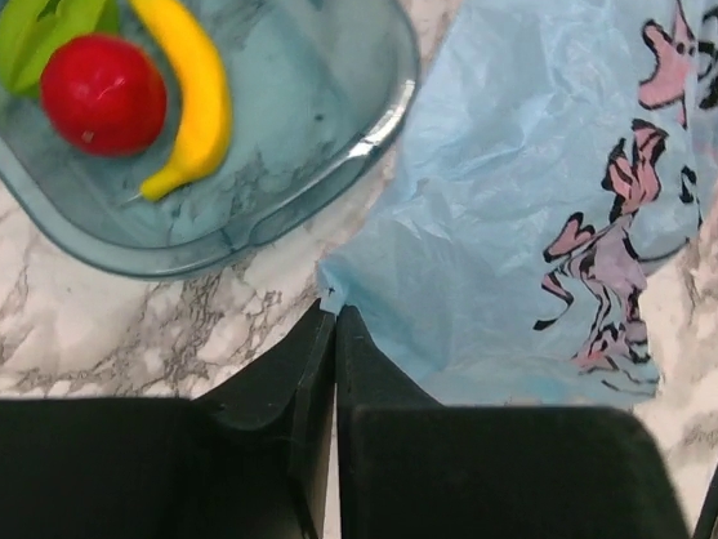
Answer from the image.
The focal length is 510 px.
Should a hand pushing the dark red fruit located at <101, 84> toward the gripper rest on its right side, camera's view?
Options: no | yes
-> no
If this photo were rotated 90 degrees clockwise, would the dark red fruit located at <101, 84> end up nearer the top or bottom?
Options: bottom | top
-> top
